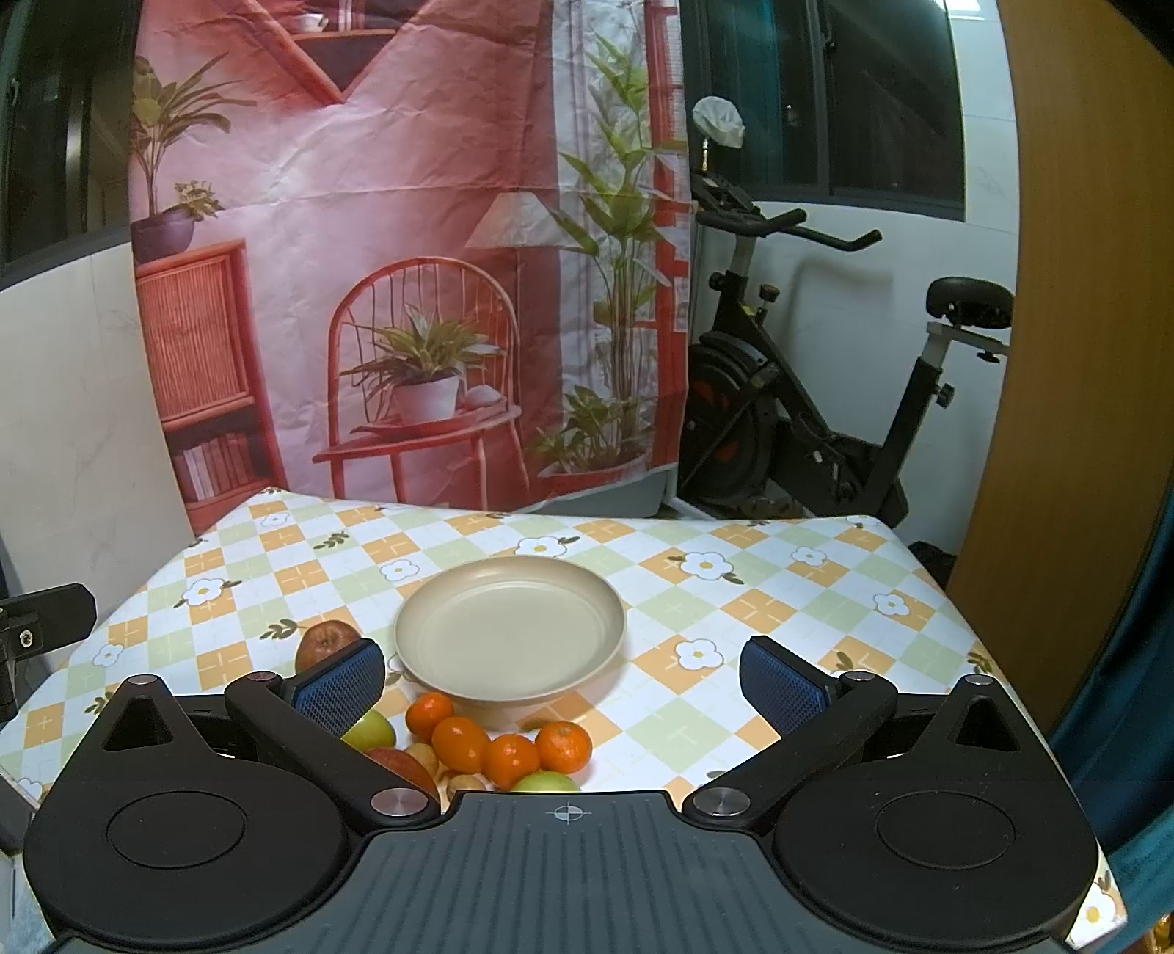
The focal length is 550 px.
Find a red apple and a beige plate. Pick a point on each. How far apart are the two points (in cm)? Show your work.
Red apple: at (323, 637), depth ≈ 38.5 cm
Beige plate: at (503, 630), depth ≈ 47.0 cm
Offset across the image ≈ 13.2 cm
Depth offset = 47.0 - 38.5 = 8.5 cm
Straight-line distance = √(offset across the image² + depth offset²) = √(13.2² + 8.5²) = 15.7 cm
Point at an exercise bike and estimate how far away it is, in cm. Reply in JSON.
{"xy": [756, 428], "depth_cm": 138.7}
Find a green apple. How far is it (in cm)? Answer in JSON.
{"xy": [544, 780], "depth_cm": 29.6}
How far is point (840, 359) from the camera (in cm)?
137.4
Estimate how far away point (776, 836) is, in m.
0.049
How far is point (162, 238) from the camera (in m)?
0.652
